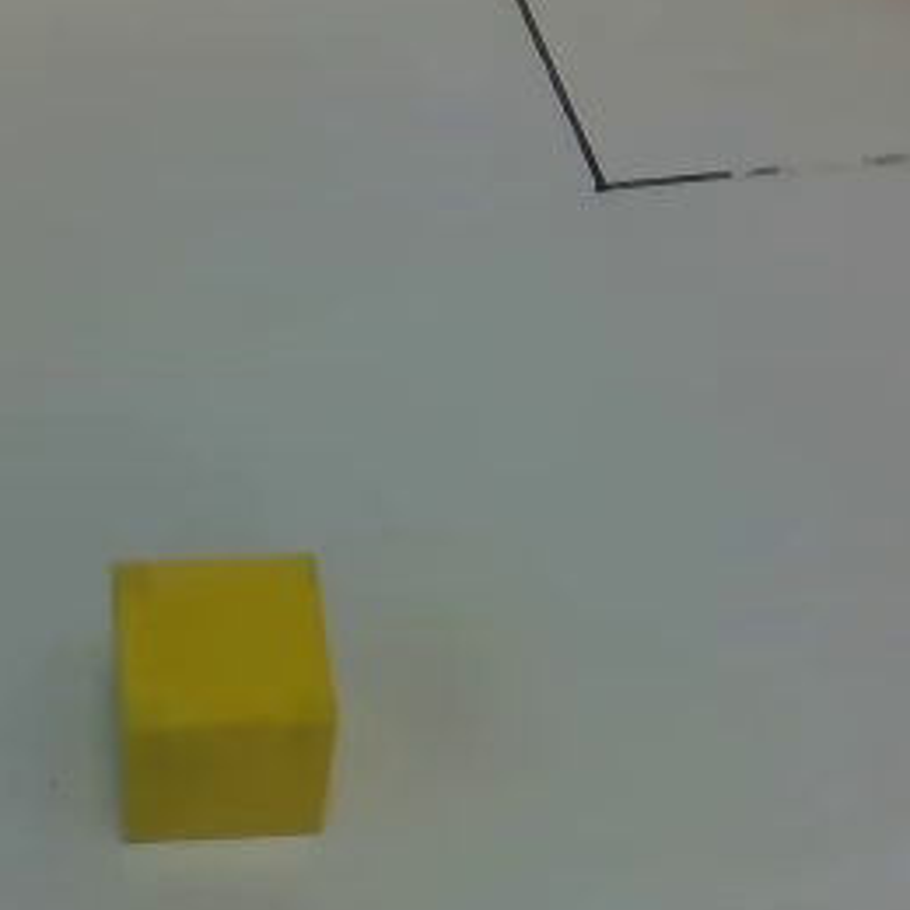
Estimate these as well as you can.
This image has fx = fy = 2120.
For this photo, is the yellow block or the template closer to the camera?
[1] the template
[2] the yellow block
[2] the yellow block
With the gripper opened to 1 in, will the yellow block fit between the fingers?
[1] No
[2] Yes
[1] No
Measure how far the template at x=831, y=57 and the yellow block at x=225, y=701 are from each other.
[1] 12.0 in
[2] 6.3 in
[1] 12.0 in
